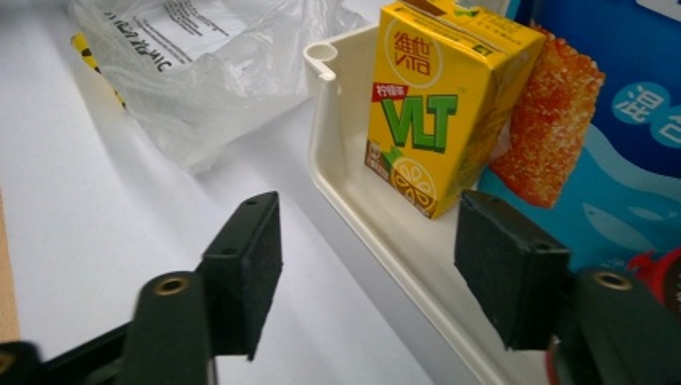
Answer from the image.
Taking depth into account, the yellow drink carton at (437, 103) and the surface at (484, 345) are 12.2 cm apart.
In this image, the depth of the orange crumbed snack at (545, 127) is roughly 16.3 cm.
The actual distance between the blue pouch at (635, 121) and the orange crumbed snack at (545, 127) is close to 3.5 cm.
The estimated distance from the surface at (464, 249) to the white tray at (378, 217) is 12.3 cm.
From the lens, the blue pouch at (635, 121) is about 13.2 cm away.
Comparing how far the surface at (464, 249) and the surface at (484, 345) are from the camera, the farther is the surface at (484, 345).
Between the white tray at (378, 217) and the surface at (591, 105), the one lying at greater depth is the white tray at (378, 217).
